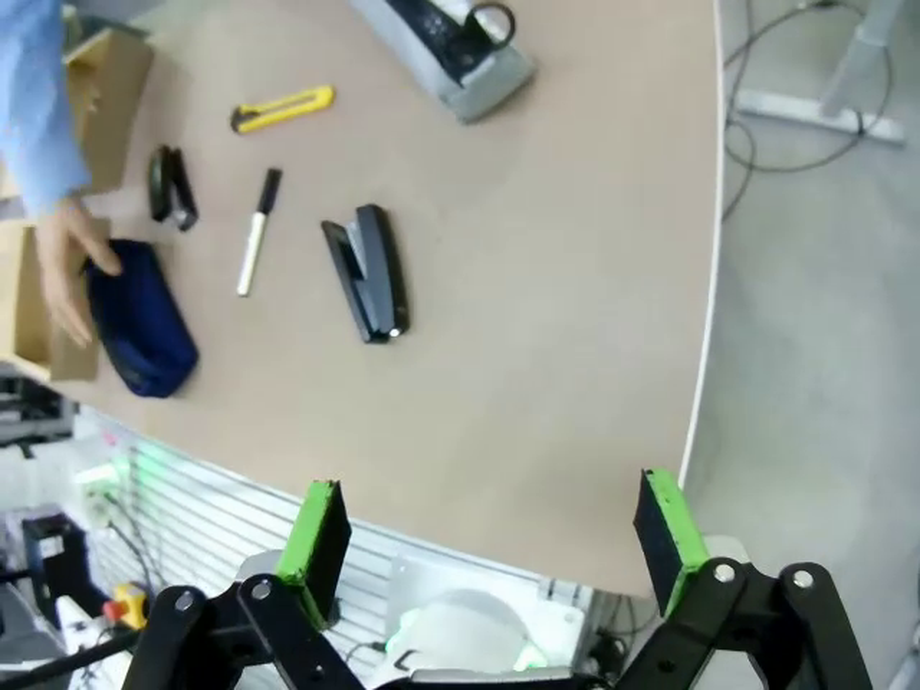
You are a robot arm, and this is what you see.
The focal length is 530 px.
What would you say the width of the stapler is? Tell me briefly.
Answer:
Close to 0.053 m.
